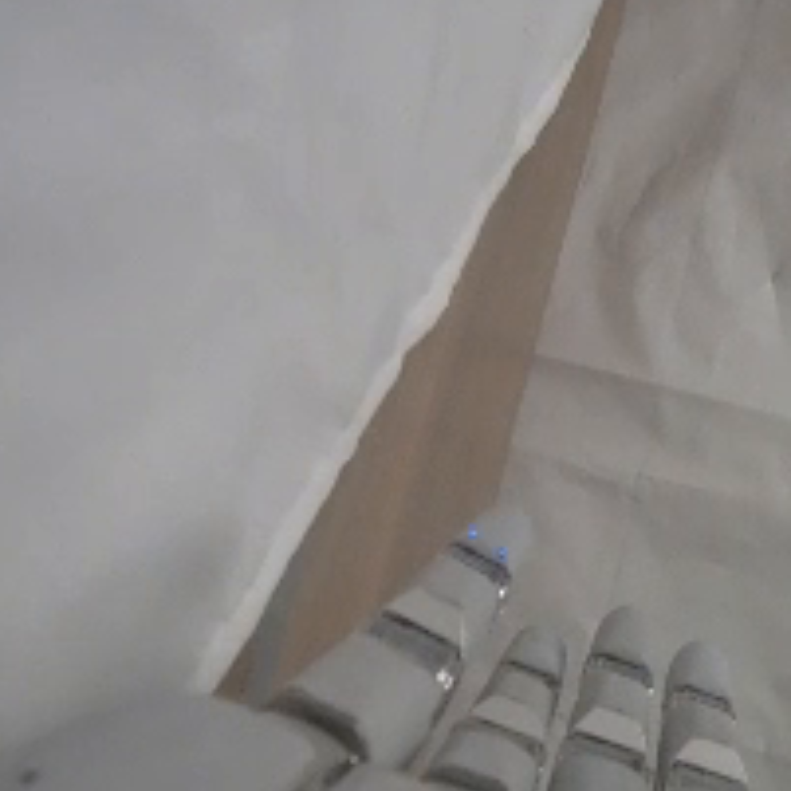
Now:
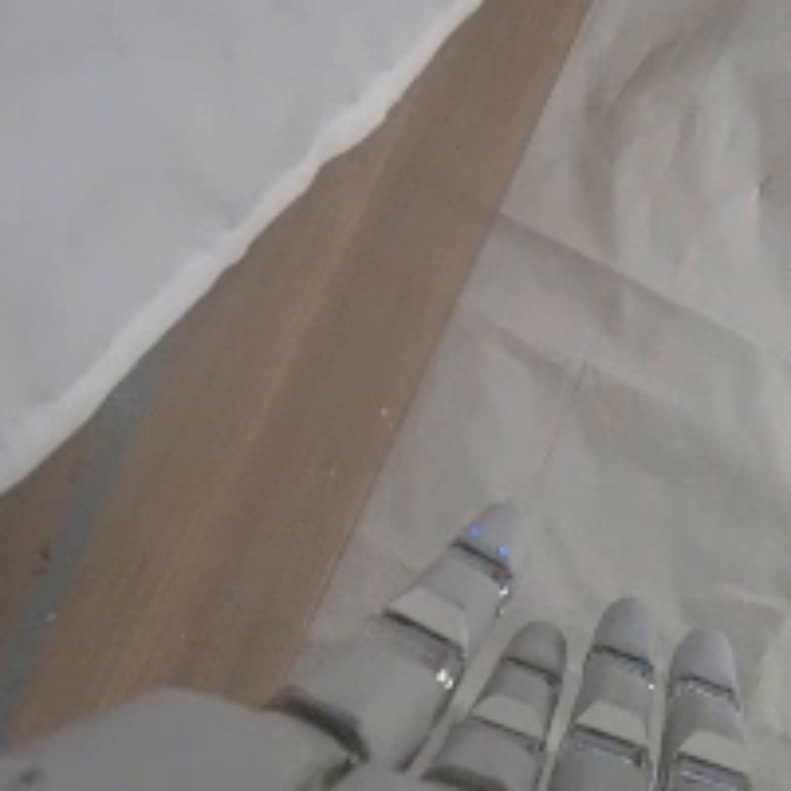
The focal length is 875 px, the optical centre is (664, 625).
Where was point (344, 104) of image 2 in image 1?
[418, 296]
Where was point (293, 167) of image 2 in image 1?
[385, 362]
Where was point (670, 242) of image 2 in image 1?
[699, 344]
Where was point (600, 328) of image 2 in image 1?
[646, 438]
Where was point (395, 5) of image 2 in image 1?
[448, 200]
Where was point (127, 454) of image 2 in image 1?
[279, 653]
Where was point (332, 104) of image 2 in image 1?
[410, 298]
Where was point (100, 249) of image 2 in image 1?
[253, 476]
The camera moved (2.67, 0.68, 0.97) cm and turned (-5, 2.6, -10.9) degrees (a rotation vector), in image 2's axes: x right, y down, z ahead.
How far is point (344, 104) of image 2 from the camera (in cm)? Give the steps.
Match in image 1: (418, 296)
Lens distortion: small, but non-square pixels can throw off triangulation
Depth ≈ 27.1 cm
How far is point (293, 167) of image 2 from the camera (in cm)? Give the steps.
Match in image 1: (385, 362)
Lens distortion: small, but non-square pixels can throw off triangulation
Depth ≈ 26.0 cm
